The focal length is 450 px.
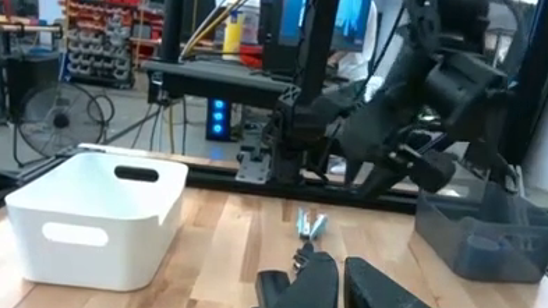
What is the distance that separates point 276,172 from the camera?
0.755m

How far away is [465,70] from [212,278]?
33.1cm

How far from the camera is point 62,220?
1.338 feet

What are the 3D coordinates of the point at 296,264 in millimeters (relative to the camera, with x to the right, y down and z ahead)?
(27, 133, 533)

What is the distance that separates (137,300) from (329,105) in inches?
16.02

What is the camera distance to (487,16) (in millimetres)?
430

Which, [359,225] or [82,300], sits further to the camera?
[359,225]

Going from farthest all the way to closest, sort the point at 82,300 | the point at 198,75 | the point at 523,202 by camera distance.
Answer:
the point at 198,75
the point at 523,202
the point at 82,300

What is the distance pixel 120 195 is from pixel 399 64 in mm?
348

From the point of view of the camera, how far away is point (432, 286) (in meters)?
0.523

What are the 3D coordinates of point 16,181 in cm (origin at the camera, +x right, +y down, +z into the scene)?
(-33.5, 3.8, 60.2)

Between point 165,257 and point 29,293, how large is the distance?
0.139 m

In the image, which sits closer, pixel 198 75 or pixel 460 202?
pixel 460 202

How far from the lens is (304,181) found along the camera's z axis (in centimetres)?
78.0

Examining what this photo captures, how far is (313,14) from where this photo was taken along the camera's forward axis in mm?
651

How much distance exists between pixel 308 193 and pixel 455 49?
0.373 metres

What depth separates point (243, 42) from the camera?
117.6cm

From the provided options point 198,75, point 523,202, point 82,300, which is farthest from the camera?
point 198,75

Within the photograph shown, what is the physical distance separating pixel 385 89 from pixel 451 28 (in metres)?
0.085

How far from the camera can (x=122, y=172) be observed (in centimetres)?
57.2

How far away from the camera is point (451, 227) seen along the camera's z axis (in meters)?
0.586

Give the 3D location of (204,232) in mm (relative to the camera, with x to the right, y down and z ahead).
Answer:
(-89, 101, 580)

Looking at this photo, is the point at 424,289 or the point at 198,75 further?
the point at 198,75
